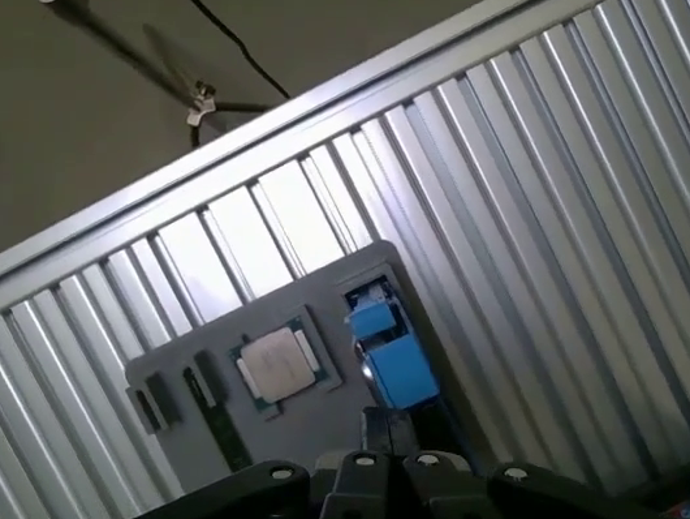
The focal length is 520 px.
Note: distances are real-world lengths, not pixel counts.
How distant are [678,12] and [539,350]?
0.244m

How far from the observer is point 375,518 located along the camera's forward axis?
9.1cm

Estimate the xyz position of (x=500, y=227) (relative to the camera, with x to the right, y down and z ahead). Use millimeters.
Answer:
(106, -22, 349)

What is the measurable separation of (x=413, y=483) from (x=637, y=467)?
31.7cm

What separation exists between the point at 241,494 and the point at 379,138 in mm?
282

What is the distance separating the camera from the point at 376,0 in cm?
107.4

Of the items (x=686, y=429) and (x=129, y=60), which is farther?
(x=129, y=60)

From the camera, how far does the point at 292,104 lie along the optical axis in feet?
1.142

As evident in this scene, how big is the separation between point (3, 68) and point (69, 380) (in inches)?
41.85

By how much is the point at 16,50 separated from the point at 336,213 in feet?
3.692

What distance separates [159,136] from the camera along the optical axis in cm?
107.9

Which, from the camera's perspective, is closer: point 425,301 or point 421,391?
point 421,391

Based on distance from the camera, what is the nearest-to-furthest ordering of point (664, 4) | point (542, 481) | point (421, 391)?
point (542, 481) < point (421, 391) < point (664, 4)

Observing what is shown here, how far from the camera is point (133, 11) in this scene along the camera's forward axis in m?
1.115

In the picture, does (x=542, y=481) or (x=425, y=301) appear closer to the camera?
(x=542, y=481)

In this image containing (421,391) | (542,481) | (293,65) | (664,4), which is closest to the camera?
(542,481)

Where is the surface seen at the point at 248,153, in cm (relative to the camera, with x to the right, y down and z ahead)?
(-6.6, -7.2, 35.1)

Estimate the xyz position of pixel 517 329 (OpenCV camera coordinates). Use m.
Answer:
(0.118, 0.048, 0.350)

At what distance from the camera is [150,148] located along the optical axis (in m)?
1.078

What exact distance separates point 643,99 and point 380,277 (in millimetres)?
214

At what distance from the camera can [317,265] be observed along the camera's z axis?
1.153 feet

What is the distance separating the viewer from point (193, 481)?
35.0 cm

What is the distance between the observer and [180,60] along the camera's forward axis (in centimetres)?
109.5
